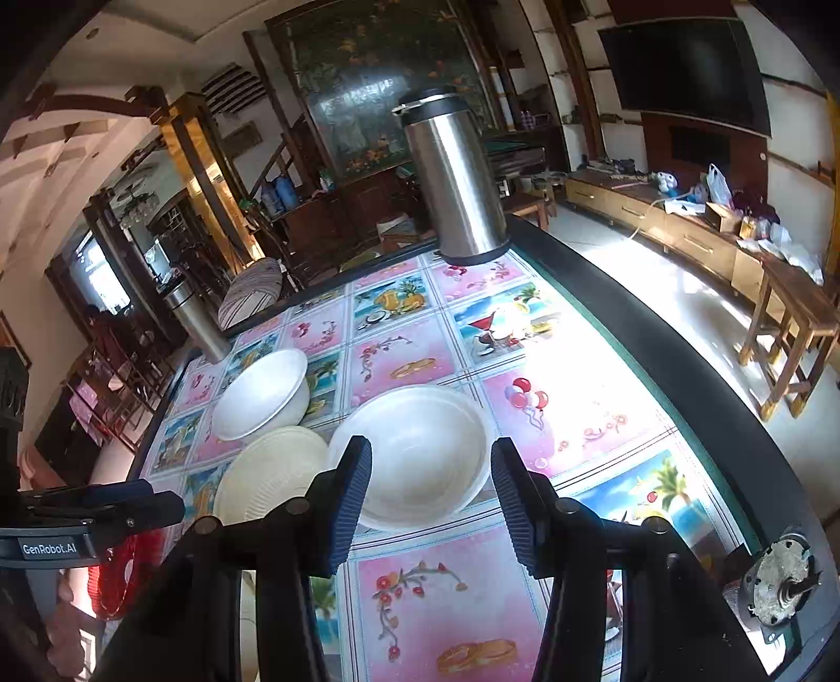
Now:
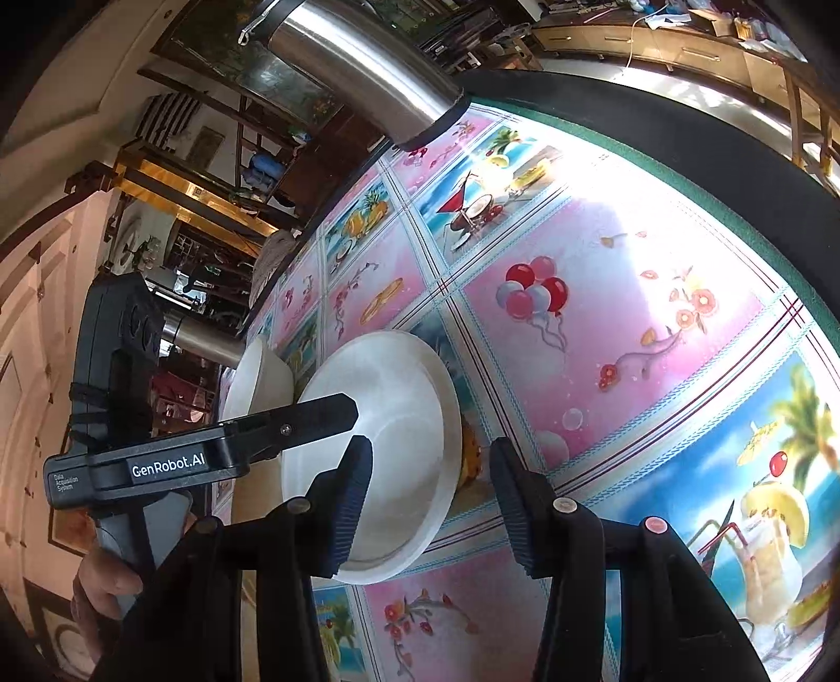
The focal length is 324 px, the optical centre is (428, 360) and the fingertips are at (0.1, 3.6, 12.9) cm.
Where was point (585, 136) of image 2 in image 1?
[583, 313]
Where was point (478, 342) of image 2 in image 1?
[488, 414]
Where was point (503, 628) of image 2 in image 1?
[486, 584]
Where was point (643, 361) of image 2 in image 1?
[583, 441]
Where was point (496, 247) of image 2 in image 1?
[510, 364]
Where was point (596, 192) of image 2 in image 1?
[579, 352]
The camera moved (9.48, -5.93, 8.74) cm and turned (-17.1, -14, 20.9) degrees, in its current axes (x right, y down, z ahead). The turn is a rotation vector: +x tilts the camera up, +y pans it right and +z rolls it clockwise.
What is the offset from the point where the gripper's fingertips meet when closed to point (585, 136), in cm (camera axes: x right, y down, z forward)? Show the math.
In image 1: (583, 313)
Lens distortion: too large to triangulate
Depth ≈ 17.4 cm
Right of the camera ≈ 11.5 cm
Down from the camera ≈ -16.5 cm
Offset = (right, down, depth) − fingertips = (11.5, -16.5, 17.4) − (0.1, 3.6, 12.9) = (11.4, -20.1, 4.5) cm
Between the fingers? no
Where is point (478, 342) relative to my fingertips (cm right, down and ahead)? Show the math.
In image 1: (488, 414)
Lens distortion: small
Without the rotation = (488, 414) rotated by (17.1, 14, -20.9) degrees = (574, 276)
Parallax in x = 574 − 478 = 96 px
Pixels from centre = 574 − 428 = 146 px
Depth = (focal length × move right − pixels from centre × move ahead) ÷ parallax = (324 × 9.48 − 146 × 8.74) ÷ 96 = (3071.52 − 1276.04) ÷ 96 = 1795.48 ÷ 96 = 18.7 cm
Right of the camera = (x − centre x) × depth ÷ focal length = (478 − 428) × 18.7 ÷ 324 = 2.9 cm
Down from the camera = (y − centre y) × depth ÷ focal length = (342 − 360) × 18.7 ÷ 324 = -1.0 cm
Offset = (right, down, depth) − fingertips = (2.9, -1.0, 18.7) − (0.1, 3.6, 12.9) = (2.8, -4.6, 5.8) cm
Between the fingers? no
